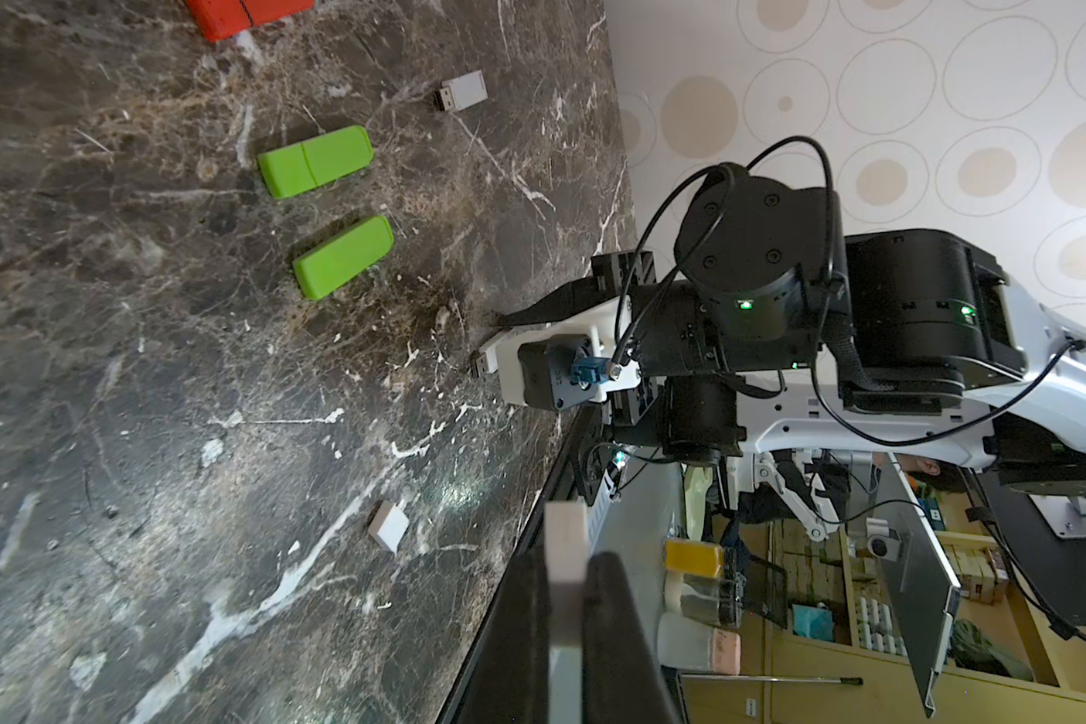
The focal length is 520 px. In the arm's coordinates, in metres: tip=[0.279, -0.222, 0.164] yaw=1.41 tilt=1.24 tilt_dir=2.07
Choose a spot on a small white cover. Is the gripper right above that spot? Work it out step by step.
Small white cover: pixel (567, 535)
Spot straight below the gripper: (94, 501)
Offset right in the image: about -0.002 m
Offset up in the image: about 0.008 m (measured parallel to the ground, though from here the point appears below the landing spot)
Image right, in the arm's axes = (cos(yaw), sin(yaw)) = (cos(1.41), sin(1.41)) = (0.160, 0.987)
Image up, in the arm's axes = (-sin(yaw), cos(yaw)) = (-0.987, 0.160)
Move = offset right * image right + offset up * image up = -0.002 * (0.160, 0.987) + 0.008 * (-0.987, 0.160) = (-0.008, -0.001) m
New position = tip + move = (0.279, -0.222) + (-0.008, -0.001) = (0.271, -0.223) m
Length of the move = sqrt((-0.008)^2 + (-0.001)^2) = 0.008 m
Lined up (within 0.02 m)? 0.008 < 0.02, so yes
